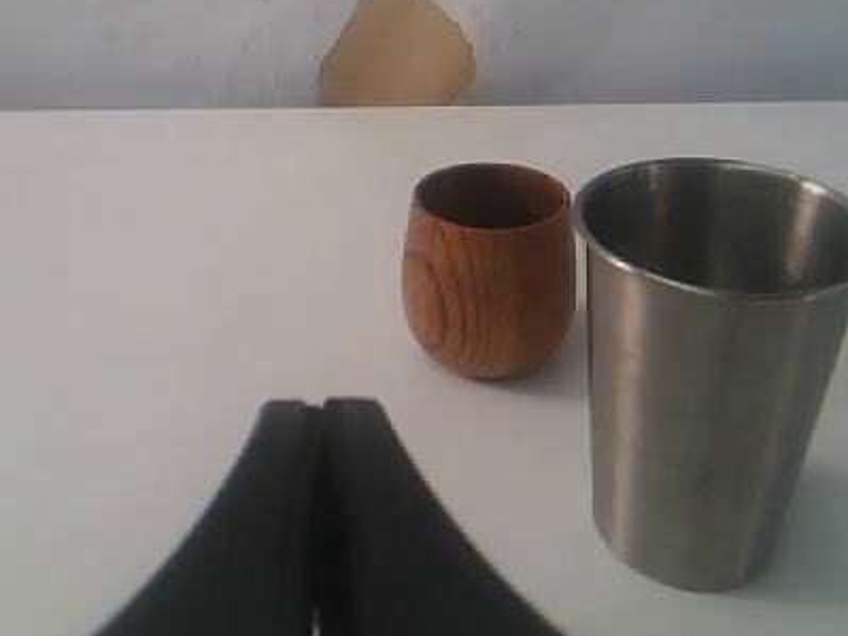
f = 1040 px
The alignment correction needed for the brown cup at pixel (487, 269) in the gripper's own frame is 7 centimetres right and 10 centimetres down.
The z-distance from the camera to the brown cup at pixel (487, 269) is 41 centimetres.
